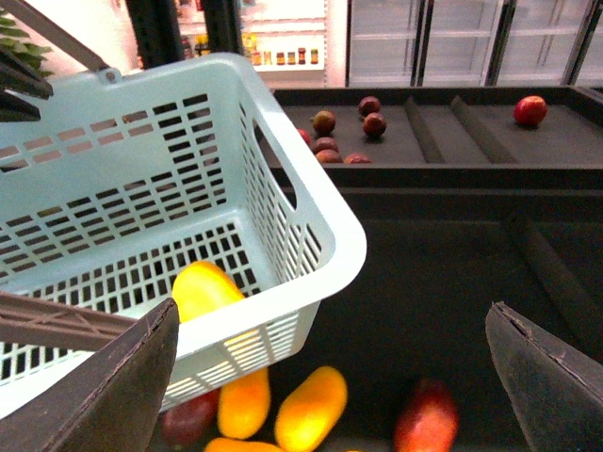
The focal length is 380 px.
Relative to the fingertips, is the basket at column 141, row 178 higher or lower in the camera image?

higher

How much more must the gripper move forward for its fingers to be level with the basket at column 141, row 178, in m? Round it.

0.31

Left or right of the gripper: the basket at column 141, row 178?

left

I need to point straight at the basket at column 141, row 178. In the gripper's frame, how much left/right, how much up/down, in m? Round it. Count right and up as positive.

[-0.18, -0.09]

